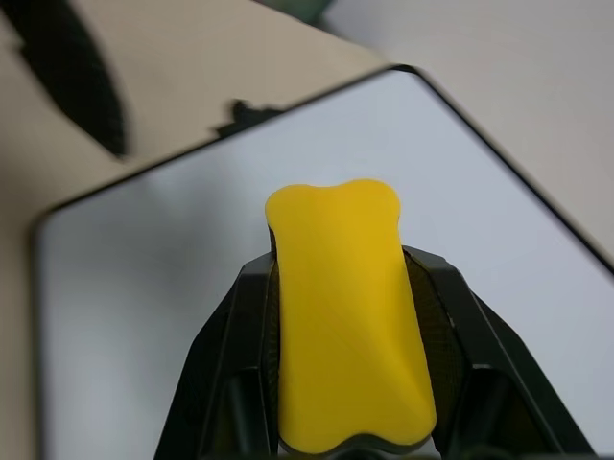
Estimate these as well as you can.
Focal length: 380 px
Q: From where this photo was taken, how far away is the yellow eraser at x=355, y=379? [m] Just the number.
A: 0.073
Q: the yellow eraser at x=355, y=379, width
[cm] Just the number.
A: 2.9
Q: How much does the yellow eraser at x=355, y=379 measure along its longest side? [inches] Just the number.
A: 2.3
